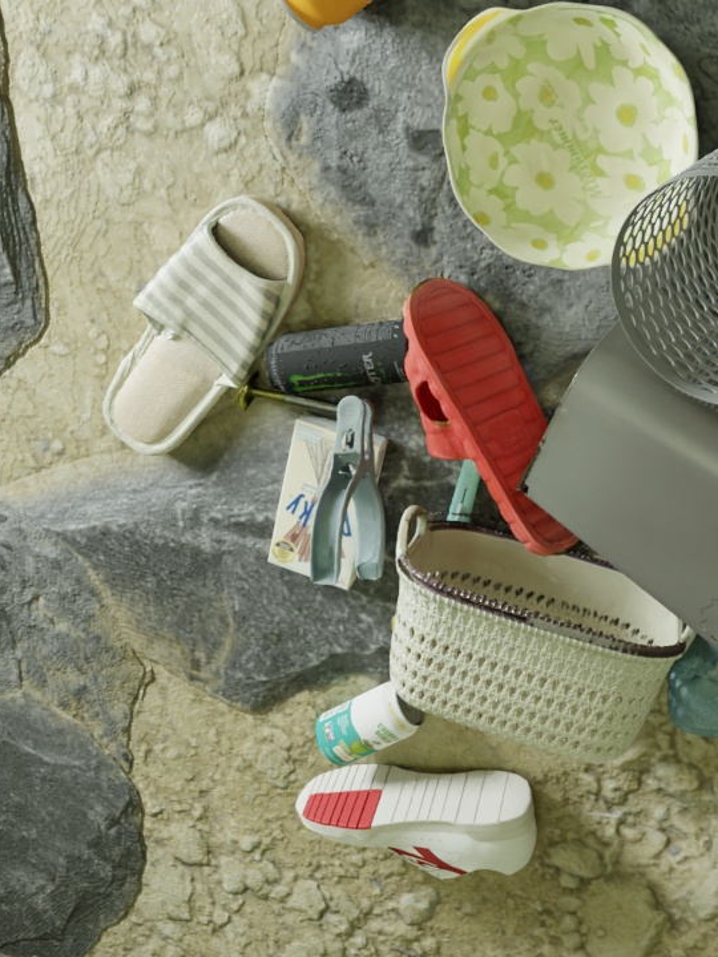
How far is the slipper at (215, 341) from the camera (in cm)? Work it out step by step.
Opposite edges: (291, 221), (112, 432)
Physical size across the view: about 24.1 cm
Apparent size = sqrt((291 - 112)^2 + (432 - 221)^2) = 277 px
Focal length: about 1220 px
Distance = focal length * physical size / apparent size = 1220 * 24.1 / 277 = 106.1 cm
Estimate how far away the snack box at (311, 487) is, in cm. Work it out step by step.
Opposite edges: (326, 419), (326, 585)
Physical size across the view: about 15.0 cm
Apparent size = 585 - 419 = 166 px
Distance = focal length * physical size / apparent size = 1220 * 15.0 / 166 = 110.2 cm
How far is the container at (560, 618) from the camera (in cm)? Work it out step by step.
Opposite edges: (395, 551), (691, 641)
Physical size across the view: about 25.3 cm
Apparent size = sqrt((691 - 395)^2 + (641 - 551)^2) = 309 px
Distance = focal length * physical size / apparent size = 1220 * 25.3 / 309 = 99.9 cm
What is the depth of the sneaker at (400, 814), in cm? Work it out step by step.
Opposite edges: (297, 814), (537, 826)
Physical size across the view: about 23.3 cm
Apparent size = sqrt((537 - 297)^2 + (826 - 814)^2) = 240 px
Distance = focal length * physical size / apparent size = 1220 * 23.3 / 240 = 118.4 cm
